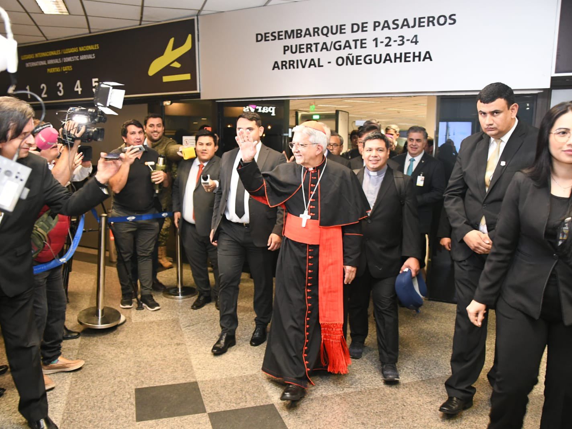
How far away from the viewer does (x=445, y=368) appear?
11.3ft

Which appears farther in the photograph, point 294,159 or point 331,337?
point 294,159

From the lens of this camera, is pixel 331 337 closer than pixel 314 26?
Yes

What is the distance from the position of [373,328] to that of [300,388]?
143cm

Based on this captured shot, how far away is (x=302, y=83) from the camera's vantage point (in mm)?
5091

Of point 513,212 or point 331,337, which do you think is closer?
point 513,212

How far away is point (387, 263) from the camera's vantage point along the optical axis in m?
3.33

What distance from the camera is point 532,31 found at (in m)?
3.94

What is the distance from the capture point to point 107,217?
4.29 metres

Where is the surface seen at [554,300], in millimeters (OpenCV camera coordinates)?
(1085, 345, 1990)

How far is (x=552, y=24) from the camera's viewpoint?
387 cm

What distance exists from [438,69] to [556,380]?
3057 millimetres

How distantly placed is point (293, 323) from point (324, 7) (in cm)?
327

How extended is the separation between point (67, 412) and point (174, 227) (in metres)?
3.56

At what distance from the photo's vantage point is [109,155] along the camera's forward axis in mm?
2456

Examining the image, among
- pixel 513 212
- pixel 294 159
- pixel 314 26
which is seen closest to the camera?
pixel 513 212

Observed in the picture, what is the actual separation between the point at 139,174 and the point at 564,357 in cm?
369

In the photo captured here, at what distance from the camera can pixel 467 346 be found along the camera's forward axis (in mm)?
2864

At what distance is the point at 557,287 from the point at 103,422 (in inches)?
94.0

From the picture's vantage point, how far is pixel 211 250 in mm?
4718

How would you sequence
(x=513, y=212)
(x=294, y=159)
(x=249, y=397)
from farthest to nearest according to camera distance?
(x=294, y=159) → (x=249, y=397) → (x=513, y=212)

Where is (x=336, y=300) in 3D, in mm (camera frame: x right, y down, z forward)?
(318, 540, 3090)

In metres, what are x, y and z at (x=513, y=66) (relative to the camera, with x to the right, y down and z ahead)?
(1.87, -1.22, 4.06)
